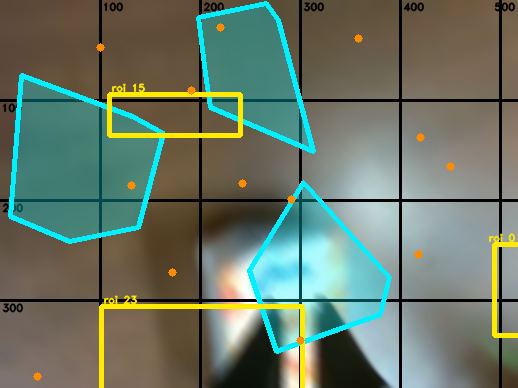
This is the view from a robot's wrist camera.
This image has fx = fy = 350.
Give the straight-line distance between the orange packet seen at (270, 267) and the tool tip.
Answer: approx. 2.9 centimeters
